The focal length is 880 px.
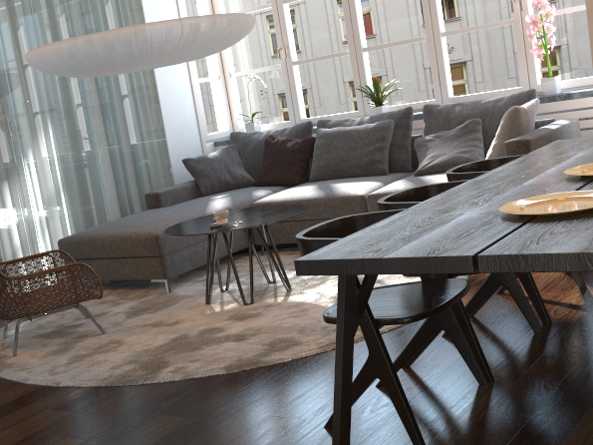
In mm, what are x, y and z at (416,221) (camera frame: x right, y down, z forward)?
(383, -5, 2887)

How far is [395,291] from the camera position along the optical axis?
3.17 m

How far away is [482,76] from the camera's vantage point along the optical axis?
61790 millimetres

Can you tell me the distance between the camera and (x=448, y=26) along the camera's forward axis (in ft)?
205

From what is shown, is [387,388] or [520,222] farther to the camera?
[387,388]

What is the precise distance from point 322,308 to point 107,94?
310cm

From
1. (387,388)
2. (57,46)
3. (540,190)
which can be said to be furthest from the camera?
(57,46)

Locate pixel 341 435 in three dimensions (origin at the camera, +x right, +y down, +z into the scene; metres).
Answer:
(0.13, 0.64, 2.66)

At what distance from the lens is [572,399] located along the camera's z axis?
9.86 ft

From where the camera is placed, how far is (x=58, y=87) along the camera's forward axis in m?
6.42

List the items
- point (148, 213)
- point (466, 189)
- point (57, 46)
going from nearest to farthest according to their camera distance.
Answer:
point (466, 189), point (57, 46), point (148, 213)

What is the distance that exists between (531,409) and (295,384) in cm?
97

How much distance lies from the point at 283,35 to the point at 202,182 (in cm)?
158

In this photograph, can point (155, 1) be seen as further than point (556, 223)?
Yes

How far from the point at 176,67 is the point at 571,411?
5.39m

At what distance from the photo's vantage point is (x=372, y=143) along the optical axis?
6.52 m

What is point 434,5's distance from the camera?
6908 millimetres

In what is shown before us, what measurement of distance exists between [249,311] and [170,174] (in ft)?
9.43

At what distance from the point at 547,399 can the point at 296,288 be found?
231 centimetres

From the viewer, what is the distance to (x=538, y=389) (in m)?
3.13

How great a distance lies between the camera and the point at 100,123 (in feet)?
22.2

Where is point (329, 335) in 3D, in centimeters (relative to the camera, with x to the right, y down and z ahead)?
(15, 53, 414)
